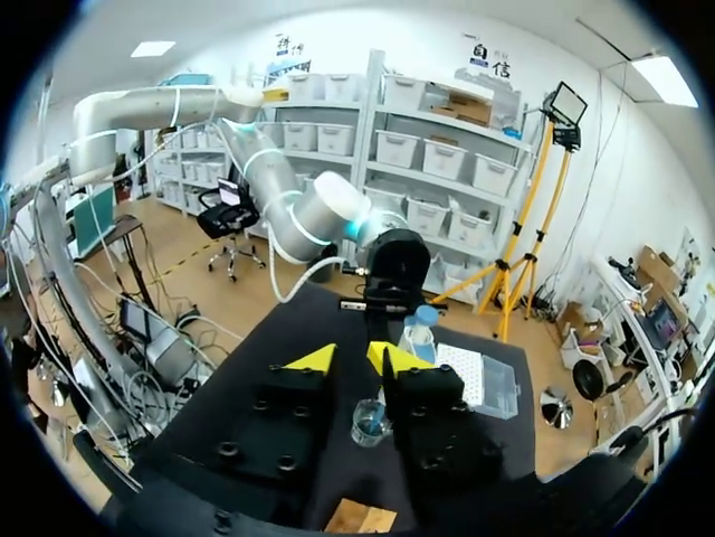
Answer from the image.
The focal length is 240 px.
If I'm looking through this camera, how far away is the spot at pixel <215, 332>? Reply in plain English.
Along the camera's viewing axis, the spot at pixel <215, 332> is 1.3 m out.

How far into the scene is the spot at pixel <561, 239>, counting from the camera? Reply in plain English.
The distance between the lens and the spot at pixel <561, 239> is 1.6 m.

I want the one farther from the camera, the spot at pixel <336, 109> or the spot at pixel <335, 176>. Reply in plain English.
Between the spot at pixel <335, 176> and the spot at pixel <336, 109>, the one that lies farther from the camera is the spot at pixel <336, 109>.

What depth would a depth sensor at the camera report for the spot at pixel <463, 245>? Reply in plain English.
The spot at pixel <463, 245> sits 1.6 m from the camera.

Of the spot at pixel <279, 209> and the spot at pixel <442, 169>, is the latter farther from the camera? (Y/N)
Y

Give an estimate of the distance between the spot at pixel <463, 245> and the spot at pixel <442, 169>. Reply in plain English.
The distance separating the spot at pixel <463, 245> and the spot at pixel <442, 169> is roughly 0.6 m.

